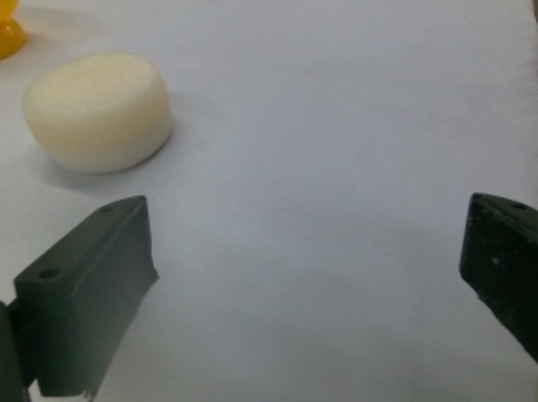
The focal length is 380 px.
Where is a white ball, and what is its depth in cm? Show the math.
Location: (97, 117)
Edge pixels: (33, 136), (165, 92)
Apparent size = √((165 - 33)² + (136 - 92)²) = 139 px
Actual size ≈ 6.2 cm
Depth = focal length × actual size / apparent size = 380 × 6.2 / 139 = 16.9 cm
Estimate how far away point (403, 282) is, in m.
0.141
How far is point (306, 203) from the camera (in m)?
0.171
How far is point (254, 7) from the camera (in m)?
0.337
